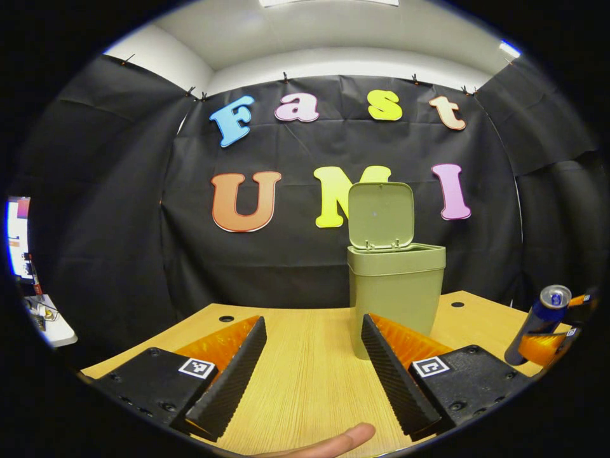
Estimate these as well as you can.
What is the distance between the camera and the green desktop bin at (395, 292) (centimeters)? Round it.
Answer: Somewhere near 32 cm.
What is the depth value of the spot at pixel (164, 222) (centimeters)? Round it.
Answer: About 73 cm from the camera.
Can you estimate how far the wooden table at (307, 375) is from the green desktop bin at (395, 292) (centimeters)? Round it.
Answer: That's roughly 25 cm.
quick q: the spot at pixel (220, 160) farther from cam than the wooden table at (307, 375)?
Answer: Yes
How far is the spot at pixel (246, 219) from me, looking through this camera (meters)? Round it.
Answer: About 0.78 m.
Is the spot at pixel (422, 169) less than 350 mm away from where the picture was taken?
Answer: No
